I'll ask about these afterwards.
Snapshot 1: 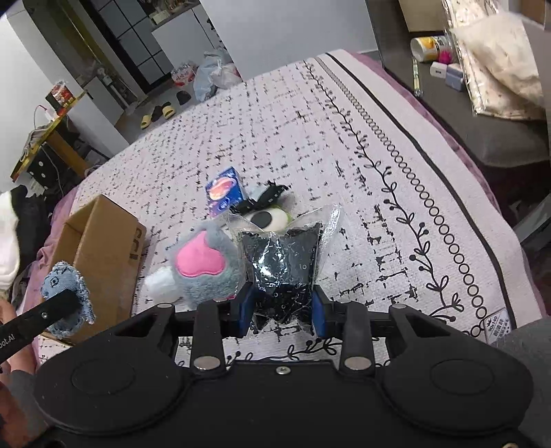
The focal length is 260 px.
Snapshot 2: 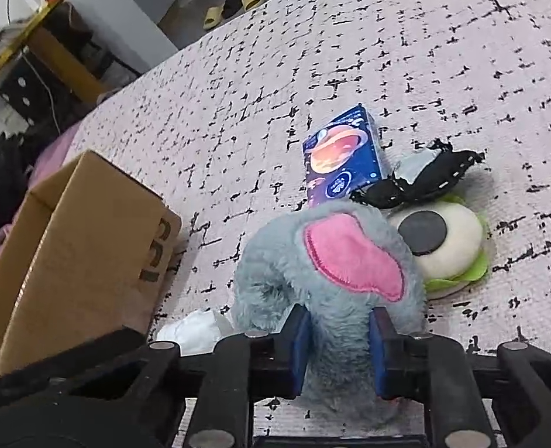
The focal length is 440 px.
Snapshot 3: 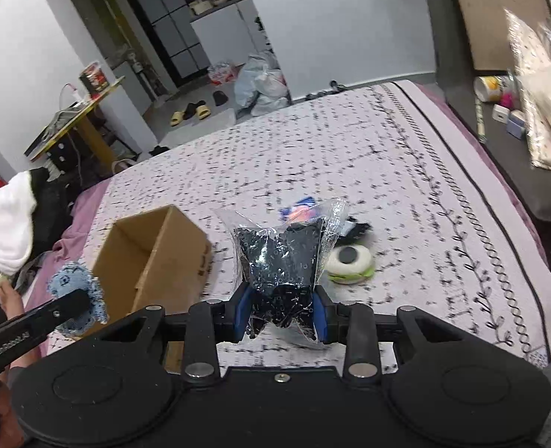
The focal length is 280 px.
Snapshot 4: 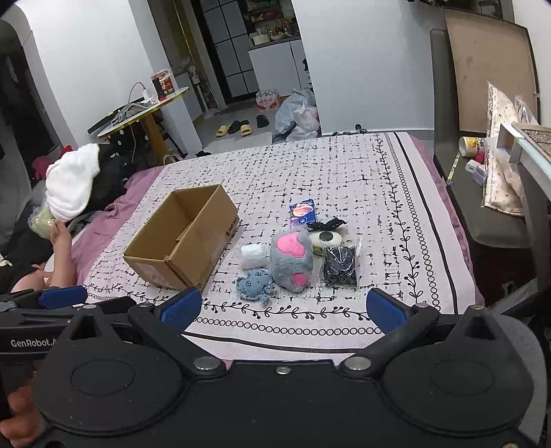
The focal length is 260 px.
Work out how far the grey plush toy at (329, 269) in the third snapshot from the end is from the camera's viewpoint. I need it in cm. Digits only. 14.3
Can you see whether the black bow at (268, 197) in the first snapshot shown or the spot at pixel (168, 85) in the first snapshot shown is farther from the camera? spot at pixel (168, 85) in the first snapshot shown
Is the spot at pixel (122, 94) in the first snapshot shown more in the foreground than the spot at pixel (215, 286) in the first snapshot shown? No.
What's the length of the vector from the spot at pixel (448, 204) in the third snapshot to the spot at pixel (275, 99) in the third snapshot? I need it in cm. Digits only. 149.2
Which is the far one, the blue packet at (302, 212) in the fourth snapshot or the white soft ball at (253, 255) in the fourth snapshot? blue packet
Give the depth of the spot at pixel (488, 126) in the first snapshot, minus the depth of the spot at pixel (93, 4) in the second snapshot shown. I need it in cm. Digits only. -134.9
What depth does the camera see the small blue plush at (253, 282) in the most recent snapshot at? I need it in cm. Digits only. 42.1
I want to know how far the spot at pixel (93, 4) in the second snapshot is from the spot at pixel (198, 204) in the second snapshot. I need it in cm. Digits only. 173.9
